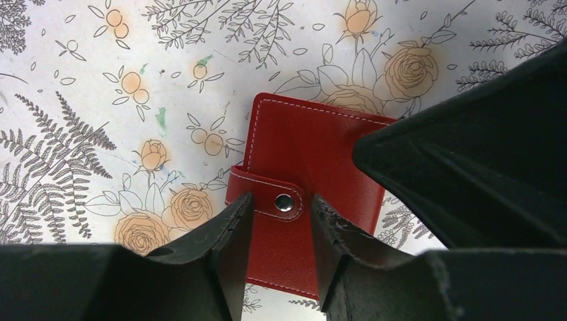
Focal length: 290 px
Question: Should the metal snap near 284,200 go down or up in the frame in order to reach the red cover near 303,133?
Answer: up

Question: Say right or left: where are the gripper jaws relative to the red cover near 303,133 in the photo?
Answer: left

